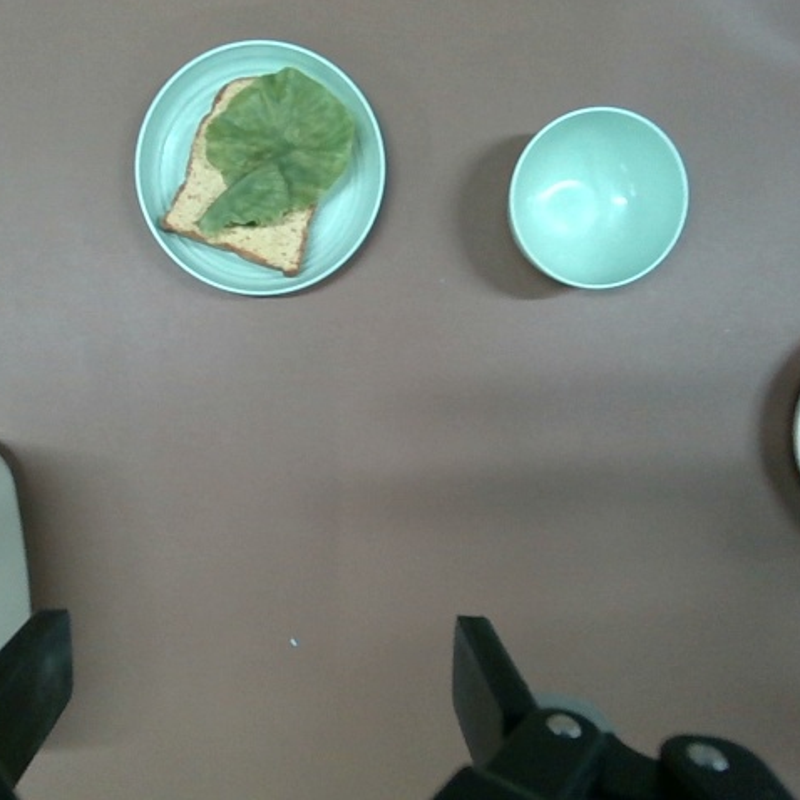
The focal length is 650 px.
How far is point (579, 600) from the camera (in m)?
0.564
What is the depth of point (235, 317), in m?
0.545
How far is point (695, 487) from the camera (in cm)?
55.5
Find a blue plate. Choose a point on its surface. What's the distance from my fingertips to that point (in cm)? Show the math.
Where the fingertips would meet: at (264, 650), depth ≈ 16.4 cm
Blue plate: at (345, 215), depth ≈ 52.8 cm
Forward = object depth − fingertip depth = 52.8 − 16.4 = 36.4 cm
Right of the fingertips ≈ 4.4 cm
Down from the fingertips ≈ -21.7 cm
Straight-line distance = √(forward² + right² + down²) = √(36.4² + 4.4² + (-21.7)²) = 42.6 cm
